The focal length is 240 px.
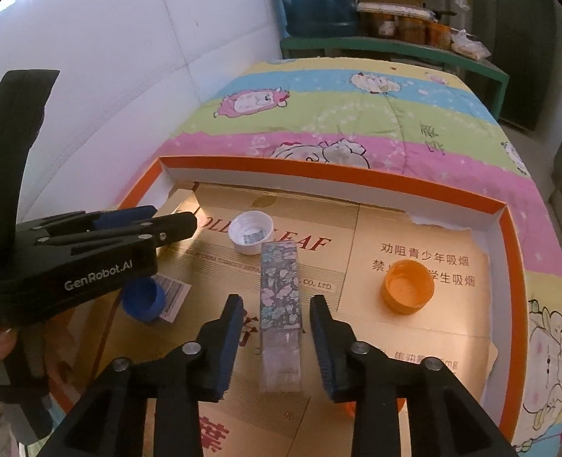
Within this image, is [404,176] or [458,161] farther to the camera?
[458,161]

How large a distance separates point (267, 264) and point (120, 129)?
27.3cm

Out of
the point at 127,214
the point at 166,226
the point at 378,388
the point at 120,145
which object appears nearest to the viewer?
the point at 378,388

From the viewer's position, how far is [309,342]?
11.8 centimetres

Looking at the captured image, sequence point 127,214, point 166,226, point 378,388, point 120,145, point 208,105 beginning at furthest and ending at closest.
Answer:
1. point 208,105
2. point 120,145
3. point 127,214
4. point 166,226
5. point 378,388

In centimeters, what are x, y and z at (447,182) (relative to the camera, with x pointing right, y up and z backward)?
(14.8, 4.2, -17.9)

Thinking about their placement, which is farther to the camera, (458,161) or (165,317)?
(458,161)

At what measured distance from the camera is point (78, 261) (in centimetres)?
7.0

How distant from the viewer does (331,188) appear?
0.568ft

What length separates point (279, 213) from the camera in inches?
7.06

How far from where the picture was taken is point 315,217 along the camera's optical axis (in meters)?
0.17

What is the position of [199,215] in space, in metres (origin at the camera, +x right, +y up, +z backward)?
(-0.067, 0.011, -0.192)

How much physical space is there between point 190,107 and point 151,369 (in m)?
0.41

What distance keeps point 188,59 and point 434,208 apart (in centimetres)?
42.1

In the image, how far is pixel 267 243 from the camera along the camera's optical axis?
0.14 metres

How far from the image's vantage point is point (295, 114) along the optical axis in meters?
0.28

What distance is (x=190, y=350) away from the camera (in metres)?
0.07

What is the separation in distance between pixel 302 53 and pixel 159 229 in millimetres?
840

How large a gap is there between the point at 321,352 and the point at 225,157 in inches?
6.16

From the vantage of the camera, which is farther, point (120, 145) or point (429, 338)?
point (120, 145)

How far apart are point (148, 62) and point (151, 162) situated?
15.6cm

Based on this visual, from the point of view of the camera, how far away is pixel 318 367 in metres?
0.11

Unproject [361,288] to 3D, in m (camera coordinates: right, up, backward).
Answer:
(0.047, -0.034, -0.134)
